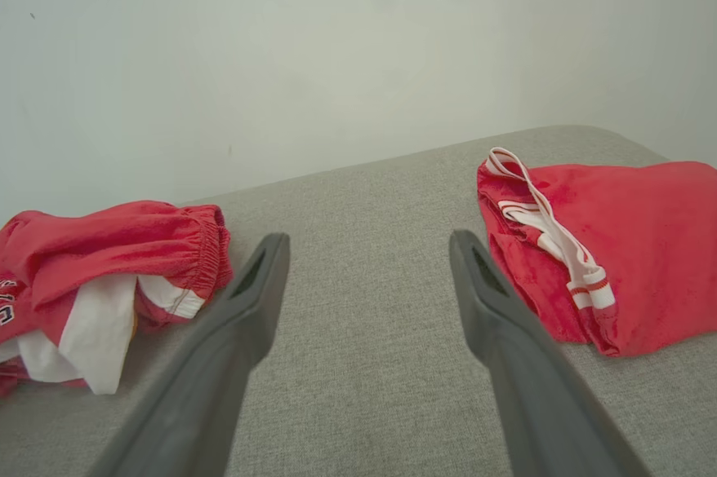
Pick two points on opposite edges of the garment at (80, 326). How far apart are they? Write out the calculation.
True size ≈ 10.3 cm
Endpoints: (61, 218), (92, 390)
Apparent size = √((92 − 61)² + (390 − 218)²) = 175 px
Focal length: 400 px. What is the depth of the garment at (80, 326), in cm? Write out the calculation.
Depth = focal length × true size ÷ apparent size = 400 × 10.3 ÷ 175 = 23.5 cm
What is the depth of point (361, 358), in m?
0.23
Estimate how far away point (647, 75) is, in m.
0.62
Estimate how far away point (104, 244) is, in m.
0.24
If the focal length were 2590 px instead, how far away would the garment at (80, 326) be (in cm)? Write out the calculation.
Depth = focal length × true size ÷ apparent size = 2590 × 10.3 ÷ 175 = 152.4 cm
